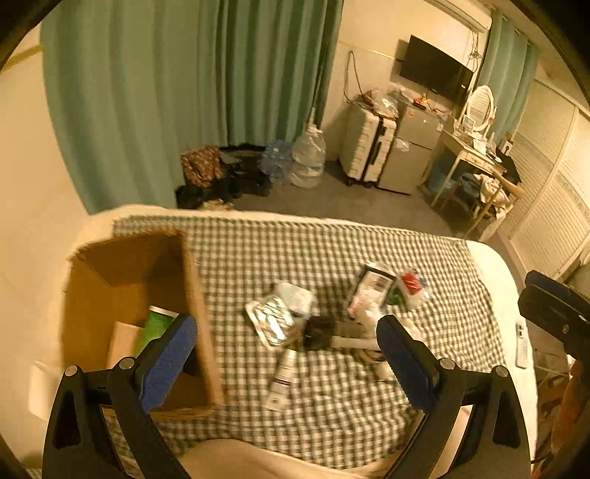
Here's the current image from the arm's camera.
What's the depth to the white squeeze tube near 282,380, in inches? 13.2 in
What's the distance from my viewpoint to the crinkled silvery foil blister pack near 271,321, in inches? 15.5 in
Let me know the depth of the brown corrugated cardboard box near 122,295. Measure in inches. 14.6 in
